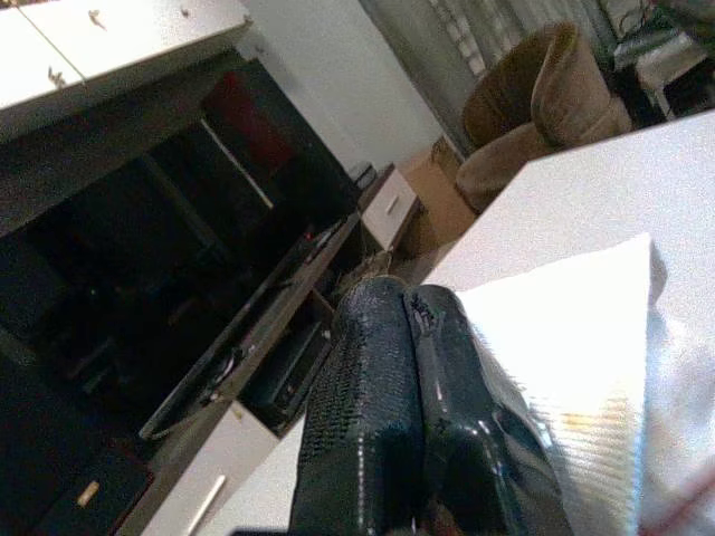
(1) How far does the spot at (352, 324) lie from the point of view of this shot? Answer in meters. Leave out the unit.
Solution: 0.074
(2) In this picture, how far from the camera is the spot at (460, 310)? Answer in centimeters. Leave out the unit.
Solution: 8.0
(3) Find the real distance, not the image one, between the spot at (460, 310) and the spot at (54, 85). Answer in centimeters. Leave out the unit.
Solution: 166.8
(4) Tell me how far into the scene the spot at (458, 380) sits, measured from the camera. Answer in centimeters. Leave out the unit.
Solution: 6.2
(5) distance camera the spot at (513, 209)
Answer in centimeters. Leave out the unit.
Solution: 85.3
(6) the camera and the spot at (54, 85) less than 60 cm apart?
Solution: no
